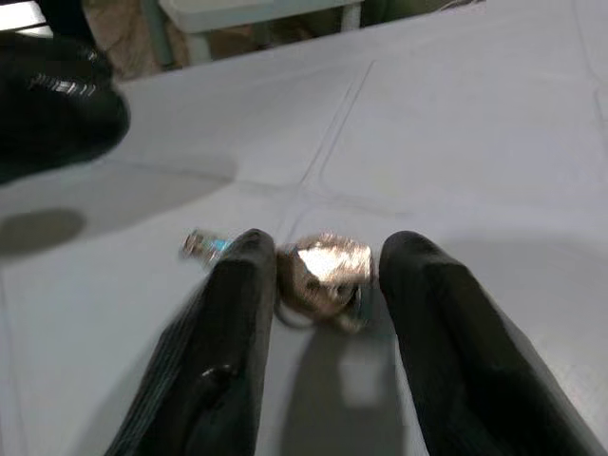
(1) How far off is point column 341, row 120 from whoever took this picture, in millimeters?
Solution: Roughly 164 millimeters
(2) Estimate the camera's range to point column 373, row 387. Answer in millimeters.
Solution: Roughly 97 millimeters
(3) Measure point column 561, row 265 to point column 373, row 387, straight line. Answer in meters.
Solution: Roughly 0.072 meters
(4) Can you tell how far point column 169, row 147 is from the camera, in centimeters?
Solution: Roughly 15.4 centimeters
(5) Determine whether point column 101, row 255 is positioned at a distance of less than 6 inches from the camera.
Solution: Yes
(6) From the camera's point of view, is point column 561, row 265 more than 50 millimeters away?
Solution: Yes
